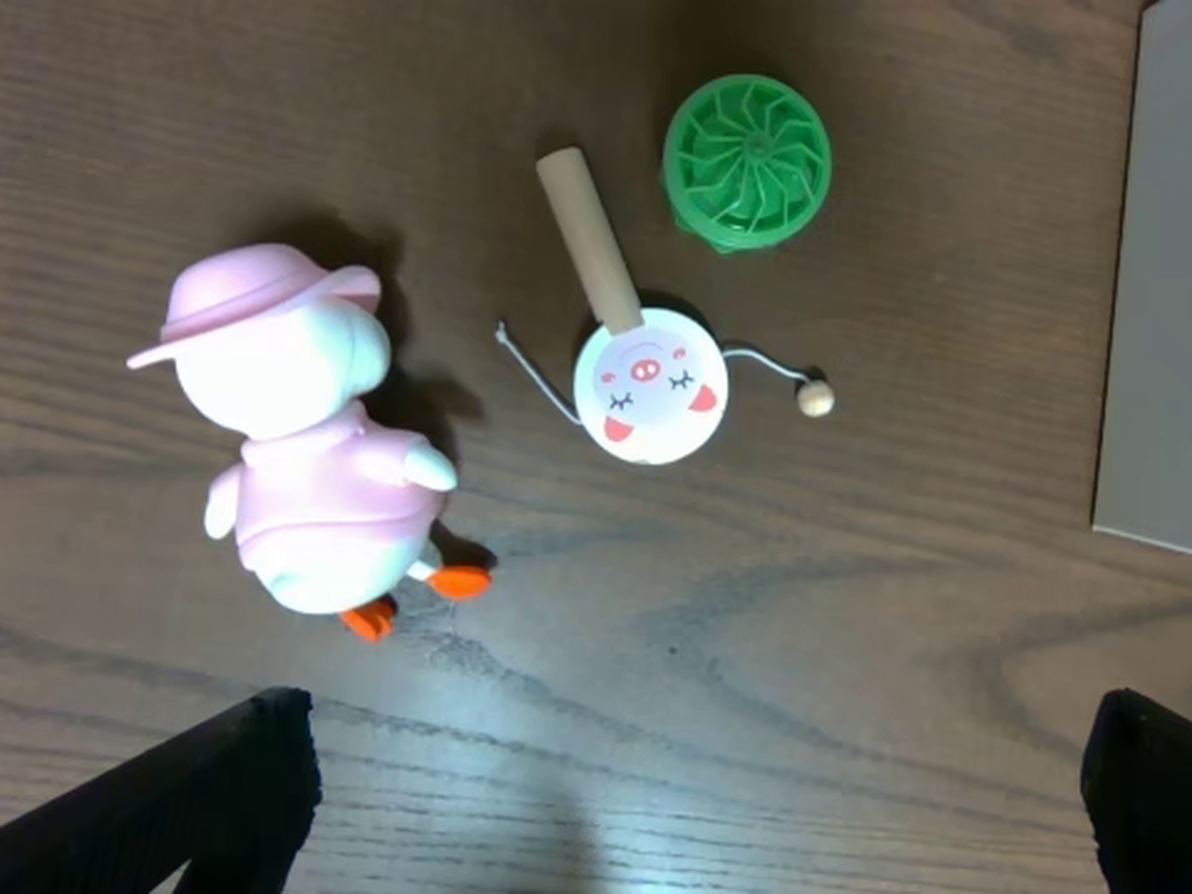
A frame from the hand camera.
| the green round toy real width | 5 cm |
